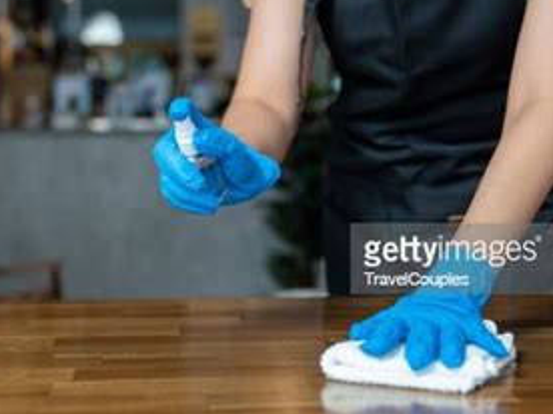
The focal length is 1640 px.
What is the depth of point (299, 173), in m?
4.941
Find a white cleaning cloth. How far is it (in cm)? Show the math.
Location: (405, 377)
Opposite edges: (321, 367), (513, 361)
Apparent size = √((513 - 321)² + (367 - 361)²) = 192 px
Physical size ≈ 21.1 cm
Depth = focal length · physical size / apparent size = 1640 · 21.1 / 192 = 180.2 cm
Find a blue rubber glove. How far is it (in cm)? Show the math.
Location: (435, 321)
Opposite edges: (361, 349), (487, 299)
Apparent size = √((487 - 361)² + (349 - 299)²) = 136 px
Physical size ≈ 15.2 cm
Depth = focal length · physical size / apparent size = 1640 · 15.2 / 136 = 183.3 cm
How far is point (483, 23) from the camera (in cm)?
241.1
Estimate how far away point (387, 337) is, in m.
1.822
